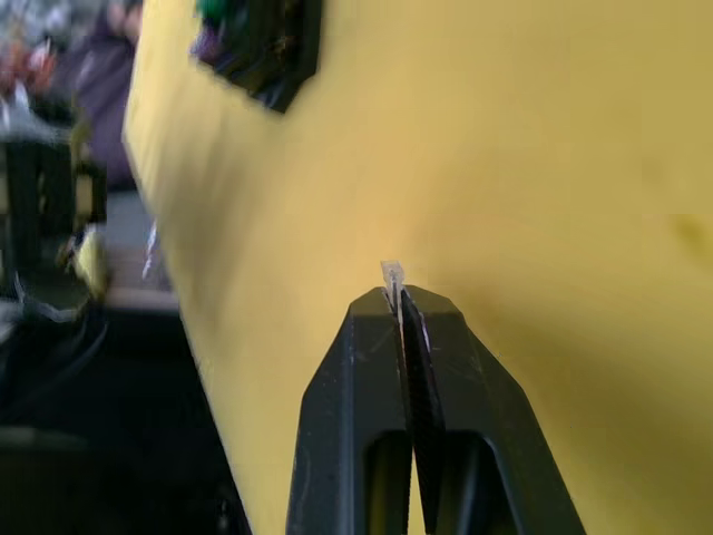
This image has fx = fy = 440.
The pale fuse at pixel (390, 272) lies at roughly 4.2 in from the camera.
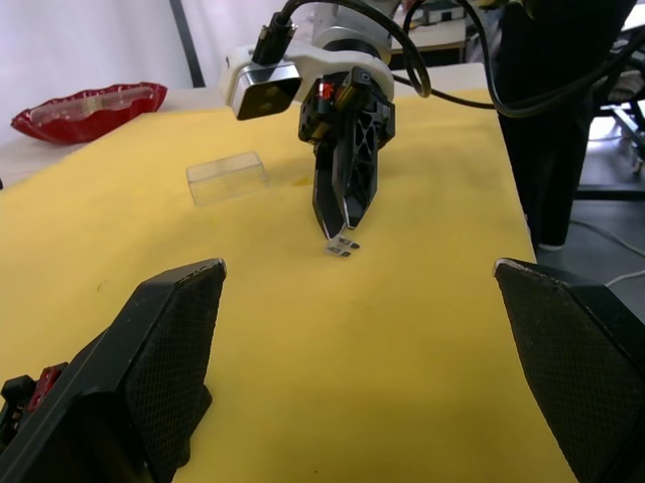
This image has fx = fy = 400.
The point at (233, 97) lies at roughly 9.9 in from the camera.
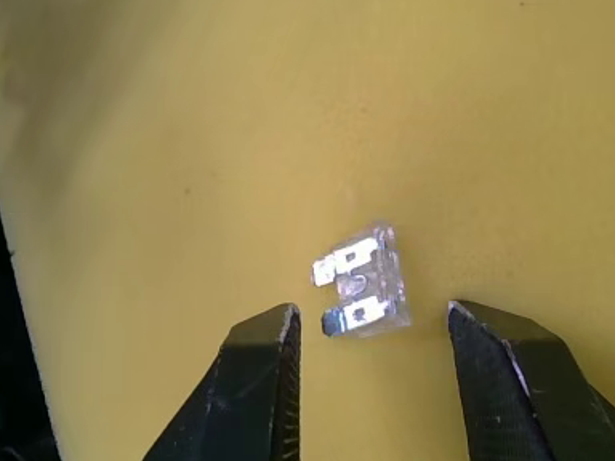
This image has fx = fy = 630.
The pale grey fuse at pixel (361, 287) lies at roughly 4.5 in from the camera.
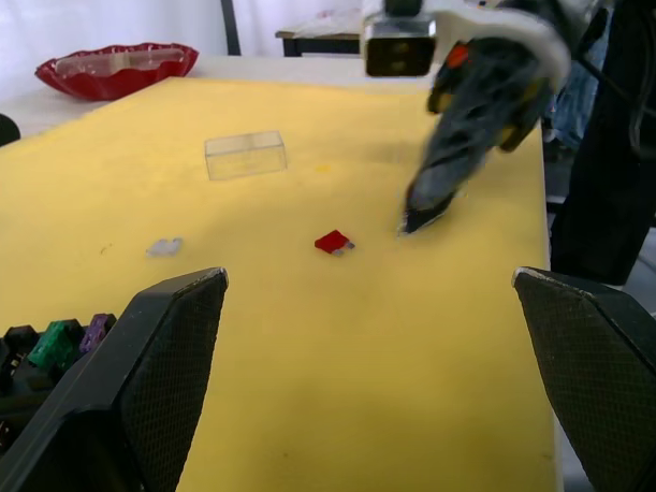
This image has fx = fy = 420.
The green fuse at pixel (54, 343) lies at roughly 6.3 in from the camera.
